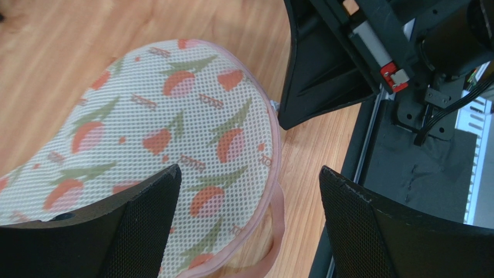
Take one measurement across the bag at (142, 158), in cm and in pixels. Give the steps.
Actual size ≈ 20.9 cm
Opposite edges: (31, 158), (279, 158)
Size in the image = 279 - 31 = 248 px
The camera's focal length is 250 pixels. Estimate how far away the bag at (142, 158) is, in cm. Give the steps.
Distance from the camera = focal length * actual size / size in the image = 250 * 20.9 / 248 = 21.1 cm
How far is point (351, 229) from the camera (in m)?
0.102
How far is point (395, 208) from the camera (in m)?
0.087
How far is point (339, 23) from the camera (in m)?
0.136
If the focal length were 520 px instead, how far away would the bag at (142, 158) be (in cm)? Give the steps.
Distance from the camera = focal length * actual size / size in the image = 520 * 20.9 / 248 = 43.8 cm
